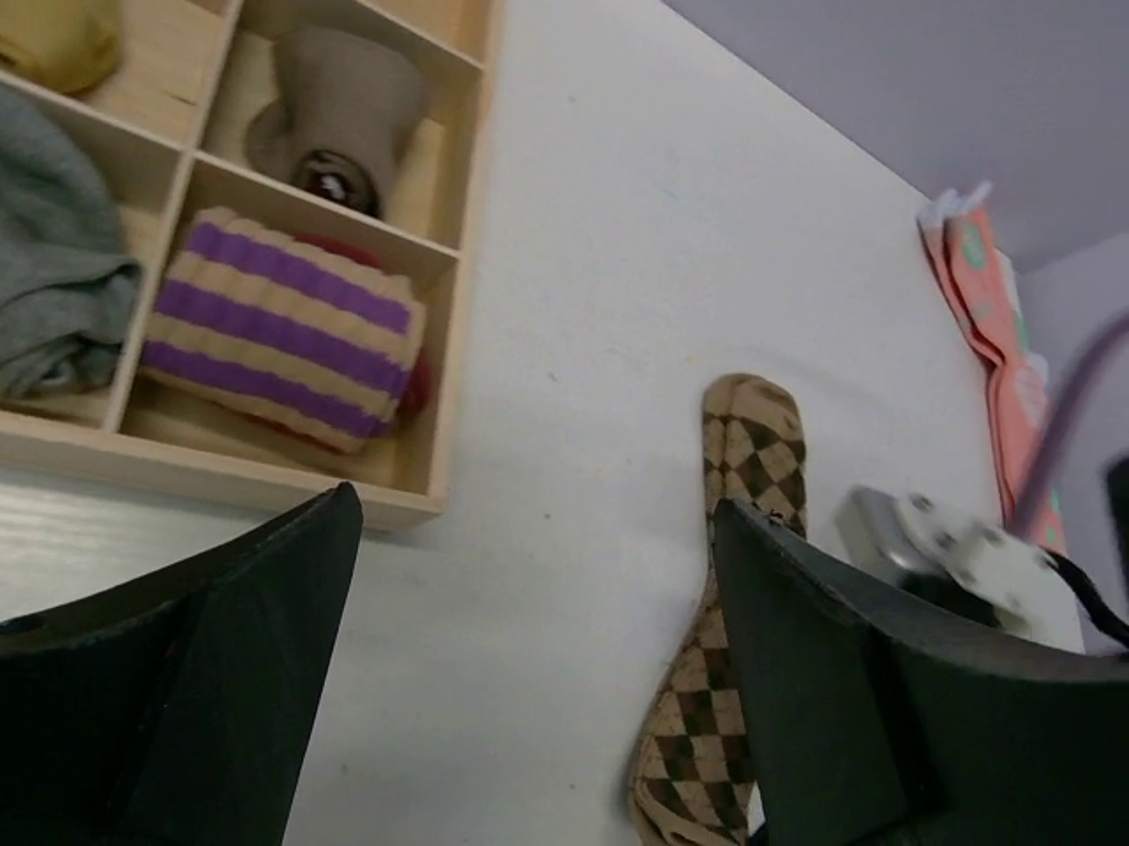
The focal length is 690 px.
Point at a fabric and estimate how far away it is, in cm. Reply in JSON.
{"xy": [67, 274], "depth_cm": 21.7}
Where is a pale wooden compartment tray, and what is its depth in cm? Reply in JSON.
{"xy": [143, 448], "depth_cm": 21.4}
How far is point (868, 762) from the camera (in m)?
0.073
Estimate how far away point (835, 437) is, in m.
0.503
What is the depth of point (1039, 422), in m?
0.663
